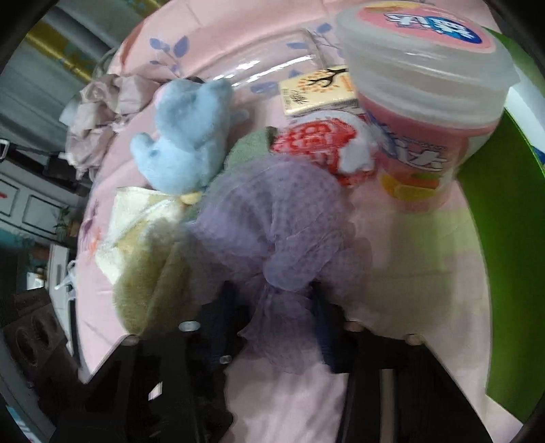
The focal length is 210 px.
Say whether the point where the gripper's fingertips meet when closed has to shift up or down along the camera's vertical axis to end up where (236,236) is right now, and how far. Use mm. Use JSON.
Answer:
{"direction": "up", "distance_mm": 35}

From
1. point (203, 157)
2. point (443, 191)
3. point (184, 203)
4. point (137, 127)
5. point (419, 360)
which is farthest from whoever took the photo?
point (137, 127)

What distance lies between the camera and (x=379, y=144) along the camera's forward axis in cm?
7.7

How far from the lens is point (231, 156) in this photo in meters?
0.140

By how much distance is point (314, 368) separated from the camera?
106 mm

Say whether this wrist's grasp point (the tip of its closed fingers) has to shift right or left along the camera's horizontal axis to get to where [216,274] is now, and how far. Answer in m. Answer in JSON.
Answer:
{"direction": "left", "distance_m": 0.032}

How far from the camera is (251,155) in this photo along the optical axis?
5.21 inches

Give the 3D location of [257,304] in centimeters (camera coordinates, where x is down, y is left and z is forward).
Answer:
(3.7, 0.7, 10.5)

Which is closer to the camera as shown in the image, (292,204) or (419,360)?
(419,360)

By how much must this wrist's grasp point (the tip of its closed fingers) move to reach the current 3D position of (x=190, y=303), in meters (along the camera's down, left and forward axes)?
(0.020, 0.065, 0.023)

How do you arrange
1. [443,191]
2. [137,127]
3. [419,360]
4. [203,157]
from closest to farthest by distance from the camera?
[419,360] → [443,191] → [203,157] → [137,127]

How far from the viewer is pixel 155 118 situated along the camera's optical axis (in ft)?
0.391

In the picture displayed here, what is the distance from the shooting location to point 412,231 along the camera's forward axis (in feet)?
0.342

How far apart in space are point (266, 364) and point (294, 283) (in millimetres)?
65

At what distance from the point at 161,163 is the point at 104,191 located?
31.1cm

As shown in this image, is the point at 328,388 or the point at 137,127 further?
the point at 137,127

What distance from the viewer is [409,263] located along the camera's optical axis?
3.95 inches

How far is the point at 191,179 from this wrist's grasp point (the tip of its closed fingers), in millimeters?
97

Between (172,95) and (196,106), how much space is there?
0.023 meters

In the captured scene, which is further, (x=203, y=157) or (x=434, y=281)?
(x=203, y=157)

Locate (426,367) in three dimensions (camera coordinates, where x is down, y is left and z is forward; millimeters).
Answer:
(48, -55, 47)

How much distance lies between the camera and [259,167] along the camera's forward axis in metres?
0.105

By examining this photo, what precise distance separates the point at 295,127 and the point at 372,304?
114 mm

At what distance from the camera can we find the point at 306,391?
0.102m

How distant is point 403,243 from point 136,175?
33.5 centimetres

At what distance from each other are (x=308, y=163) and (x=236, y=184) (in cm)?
4.0

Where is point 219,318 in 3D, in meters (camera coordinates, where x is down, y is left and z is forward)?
(0.036, 0.022, 0.082)
